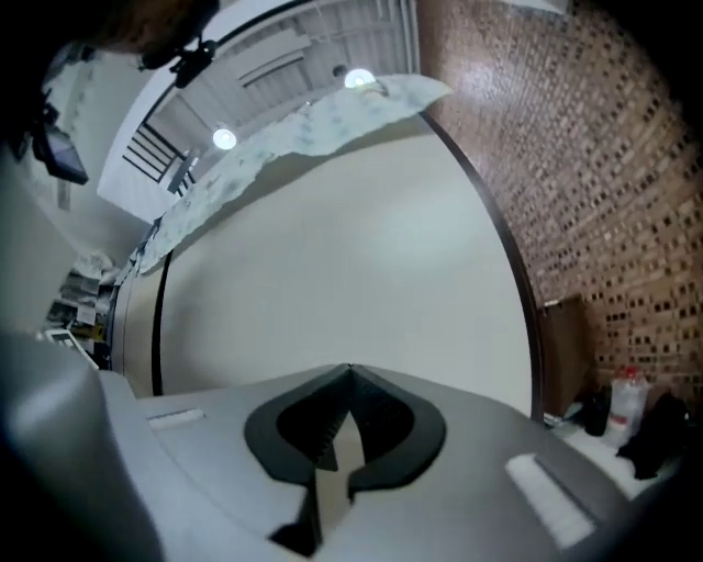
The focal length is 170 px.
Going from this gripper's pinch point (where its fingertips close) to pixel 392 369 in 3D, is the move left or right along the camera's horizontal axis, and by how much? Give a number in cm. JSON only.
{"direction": "right", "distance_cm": 4.5}

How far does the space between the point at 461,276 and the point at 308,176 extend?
0.282 meters

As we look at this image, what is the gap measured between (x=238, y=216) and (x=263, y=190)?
0.250 ft

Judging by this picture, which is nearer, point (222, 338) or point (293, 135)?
point (222, 338)

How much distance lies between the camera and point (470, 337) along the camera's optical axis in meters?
0.129

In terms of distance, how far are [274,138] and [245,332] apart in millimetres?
480

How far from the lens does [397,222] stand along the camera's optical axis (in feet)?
0.599

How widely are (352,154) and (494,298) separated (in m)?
0.291

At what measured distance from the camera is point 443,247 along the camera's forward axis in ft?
0.519

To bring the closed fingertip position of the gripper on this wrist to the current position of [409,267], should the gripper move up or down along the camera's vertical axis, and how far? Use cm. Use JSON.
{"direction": "up", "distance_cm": 6.7}

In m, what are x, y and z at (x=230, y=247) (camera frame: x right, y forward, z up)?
(-0.242, 0.281, 0.066)

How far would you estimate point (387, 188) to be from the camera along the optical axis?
0.653 feet

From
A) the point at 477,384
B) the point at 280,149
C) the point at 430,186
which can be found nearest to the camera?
the point at 477,384

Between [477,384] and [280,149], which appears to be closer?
[477,384]

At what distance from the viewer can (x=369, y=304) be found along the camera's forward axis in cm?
16.8

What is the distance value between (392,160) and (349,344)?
0.255 metres

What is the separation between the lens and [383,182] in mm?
203

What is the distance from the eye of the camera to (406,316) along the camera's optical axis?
6.05 inches

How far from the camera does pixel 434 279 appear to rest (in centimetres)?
15.4

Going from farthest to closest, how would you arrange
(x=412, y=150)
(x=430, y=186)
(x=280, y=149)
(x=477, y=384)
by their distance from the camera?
1. (x=280, y=149)
2. (x=412, y=150)
3. (x=430, y=186)
4. (x=477, y=384)

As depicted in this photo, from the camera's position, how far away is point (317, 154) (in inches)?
9.73

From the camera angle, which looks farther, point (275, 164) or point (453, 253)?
point (275, 164)

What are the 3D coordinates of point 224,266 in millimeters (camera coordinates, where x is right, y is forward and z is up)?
(-247, 273, 28)

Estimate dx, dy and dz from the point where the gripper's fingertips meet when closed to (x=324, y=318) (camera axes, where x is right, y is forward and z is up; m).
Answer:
(-0.025, 0.074, 0.010)

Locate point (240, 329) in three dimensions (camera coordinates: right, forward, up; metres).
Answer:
(-0.173, 0.220, -0.075)

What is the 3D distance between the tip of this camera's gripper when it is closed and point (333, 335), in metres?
0.068

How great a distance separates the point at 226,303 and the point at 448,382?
33.1 centimetres
